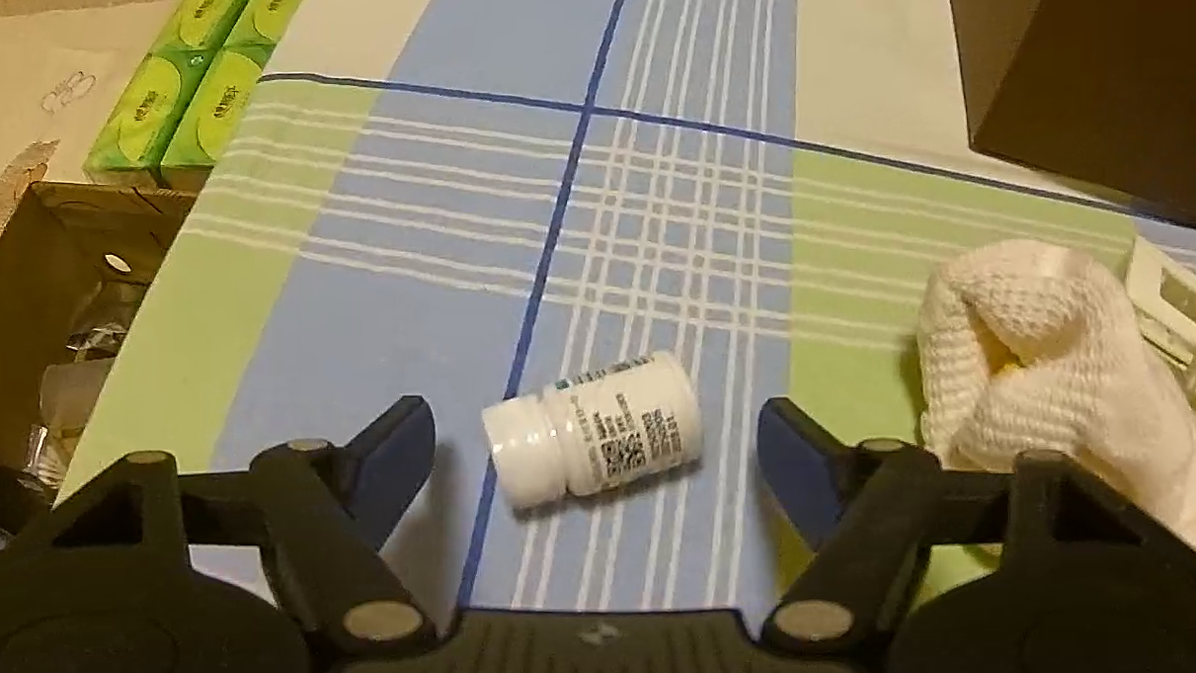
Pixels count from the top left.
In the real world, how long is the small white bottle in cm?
4.7
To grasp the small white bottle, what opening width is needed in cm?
2.6
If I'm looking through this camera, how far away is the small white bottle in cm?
15.7
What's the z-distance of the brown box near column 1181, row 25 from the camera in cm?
17.4
